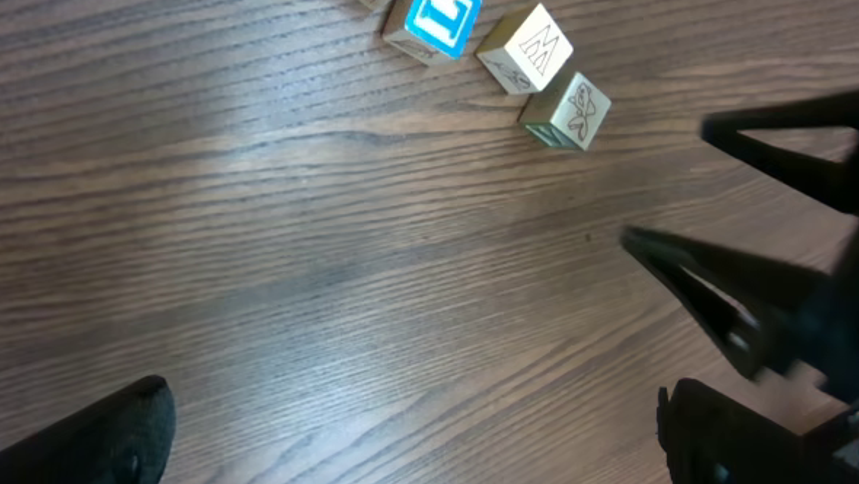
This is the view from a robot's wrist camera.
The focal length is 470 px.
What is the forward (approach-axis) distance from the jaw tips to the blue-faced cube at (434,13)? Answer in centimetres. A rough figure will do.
16 centimetres

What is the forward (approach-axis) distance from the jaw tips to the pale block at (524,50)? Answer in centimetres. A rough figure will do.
17 centimetres

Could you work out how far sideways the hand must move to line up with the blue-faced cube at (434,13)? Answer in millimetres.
right by 10 millimetres

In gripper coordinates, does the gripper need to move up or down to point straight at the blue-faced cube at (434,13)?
up

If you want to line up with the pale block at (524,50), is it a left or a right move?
right

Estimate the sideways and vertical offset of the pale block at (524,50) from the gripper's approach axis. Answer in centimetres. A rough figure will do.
right by 5 centimetres; up by 5 centimetres

